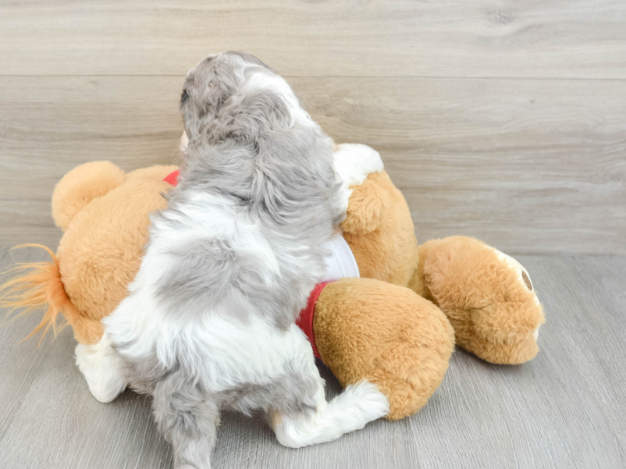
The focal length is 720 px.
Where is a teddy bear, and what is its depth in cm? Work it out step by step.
Location: (337, 315)
Opposite edges: (13, 268), (540, 319)
Apparent size = sqrt((540 - 13)^2 + (319 - 268)^2) = 529 px
Real size ≈ 43.0 cm
Depth = focal length * real size / apparent size = 720 * 43.0 / 529 = 58.5 cm
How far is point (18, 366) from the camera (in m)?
0.620
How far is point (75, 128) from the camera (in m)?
0.718
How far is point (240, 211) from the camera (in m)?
0.509
